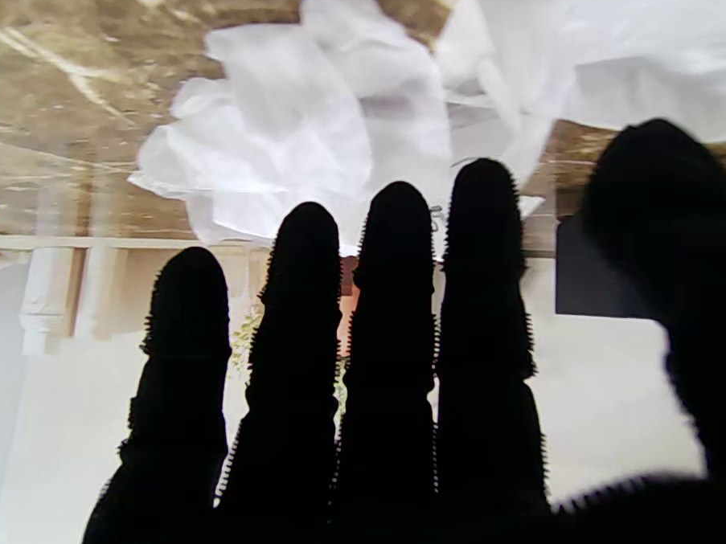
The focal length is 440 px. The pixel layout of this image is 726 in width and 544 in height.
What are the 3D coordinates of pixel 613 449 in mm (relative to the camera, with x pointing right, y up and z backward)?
(340, -241, -588)

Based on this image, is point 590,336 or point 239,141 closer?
point 239,141

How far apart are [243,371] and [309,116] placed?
0.58 meters

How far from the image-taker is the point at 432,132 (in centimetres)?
15.7

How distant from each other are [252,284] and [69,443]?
38.2 cm

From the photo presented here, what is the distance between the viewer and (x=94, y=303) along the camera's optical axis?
726 mm

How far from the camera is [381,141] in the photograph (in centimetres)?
16.0

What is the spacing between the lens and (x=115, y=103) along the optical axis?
17.4cm

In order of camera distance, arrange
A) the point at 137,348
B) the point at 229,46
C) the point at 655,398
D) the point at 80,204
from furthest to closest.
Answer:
the point at 137,348
the point at 655,398
the point at 80,204
the point at 229,46

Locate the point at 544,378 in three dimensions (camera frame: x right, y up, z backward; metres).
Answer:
(0.255, -0.150, -0.611)

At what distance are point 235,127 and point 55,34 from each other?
57 millimetres

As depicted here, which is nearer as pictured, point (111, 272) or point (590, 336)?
point (590, 336)

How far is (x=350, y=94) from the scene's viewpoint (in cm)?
12.9

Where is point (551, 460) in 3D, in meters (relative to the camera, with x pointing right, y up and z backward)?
(0.261, -0.259, -0.600)

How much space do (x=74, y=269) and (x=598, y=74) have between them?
0.81m

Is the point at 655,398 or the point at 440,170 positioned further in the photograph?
the point at 655,398

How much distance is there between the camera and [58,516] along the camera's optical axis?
0.69 meters

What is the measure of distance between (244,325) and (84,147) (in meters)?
0.46

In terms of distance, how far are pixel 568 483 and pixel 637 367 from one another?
0.605ft

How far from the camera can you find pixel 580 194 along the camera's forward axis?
0.27m

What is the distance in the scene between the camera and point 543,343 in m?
0.61

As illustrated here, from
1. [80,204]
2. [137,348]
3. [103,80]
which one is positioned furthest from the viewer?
[137,348]

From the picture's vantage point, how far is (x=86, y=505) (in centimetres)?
68.0
